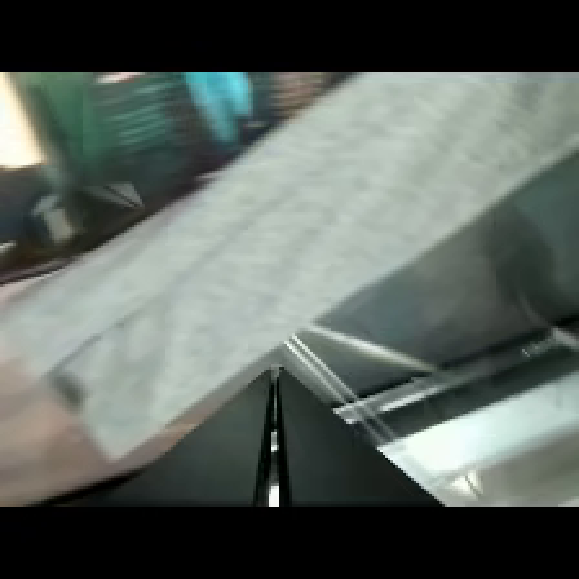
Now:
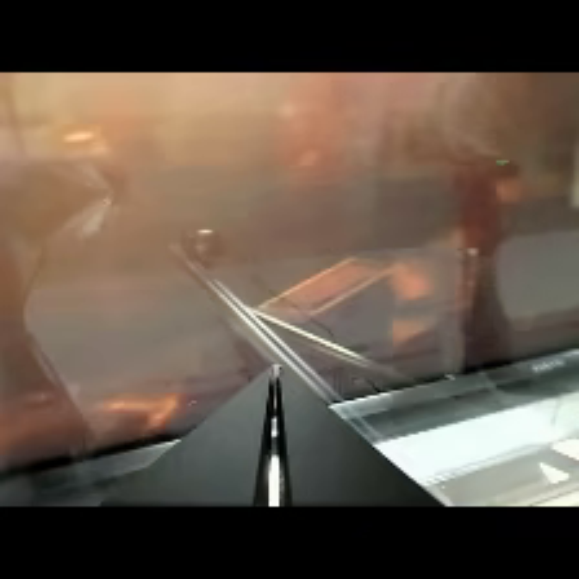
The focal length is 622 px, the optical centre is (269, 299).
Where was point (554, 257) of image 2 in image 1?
[506, 225]
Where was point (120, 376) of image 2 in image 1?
[46, 436]
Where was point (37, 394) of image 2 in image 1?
out of view
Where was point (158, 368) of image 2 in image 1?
[84, 422]
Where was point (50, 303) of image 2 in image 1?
out of view
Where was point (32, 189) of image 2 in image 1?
out of view
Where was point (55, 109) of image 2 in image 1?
out of view
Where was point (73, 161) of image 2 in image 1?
out of view
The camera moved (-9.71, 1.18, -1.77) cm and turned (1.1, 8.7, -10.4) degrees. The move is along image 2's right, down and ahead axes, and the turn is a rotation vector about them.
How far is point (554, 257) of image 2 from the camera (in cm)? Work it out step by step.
In image 1: (506, 225)
Lens distortion: small
Corrected for the turn = (506, 225) rotated by (-1.1, -8.7, 10.4) degrees = (411, 274)
Disparity in x = 411 − 554 = -143 px
Pixels from centre = 411 − 269 = 142 px
Depth = (focal length × move right − pixels from centre × move ahead) / disparity = (622 × (-9.71) − 142 × (-1.77)) / (-143) = (-6039.62 − (-251.34)) / (-143) = -5788.28 / (-143) = 40.5 cm
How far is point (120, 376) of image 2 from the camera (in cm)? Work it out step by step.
In image 1: (46, 436)
Lens distortion: small
Corrected for the turn = (46, 436) rotated by (-1.1, -8.7, 10.4) degrees = (-93, 404)
Disparity in x = -93 − 120 = -213 px
Pixels from centre = -93 − 269 = -362 px
Depth = (focal length × move right − pixels from centre × move ahead) / disparity = (622 × (-9.71) − (-362) × (-1.77)) / (-213) = (-6039.62 − 640.74) / (-213) = -6680.36 / (-213) = 31.4 cm
